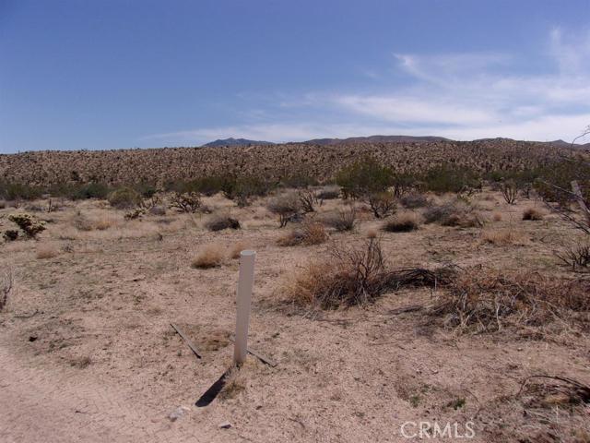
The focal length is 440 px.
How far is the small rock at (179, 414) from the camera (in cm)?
442.6
